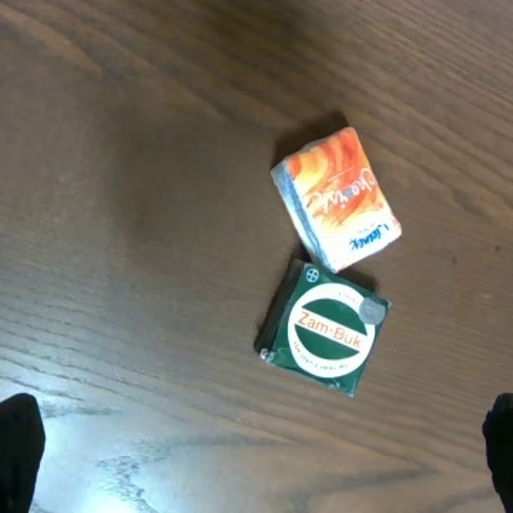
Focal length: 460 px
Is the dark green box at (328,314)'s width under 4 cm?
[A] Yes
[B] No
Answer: [B] No
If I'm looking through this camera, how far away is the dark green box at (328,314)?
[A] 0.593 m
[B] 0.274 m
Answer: [B] 0.274 m
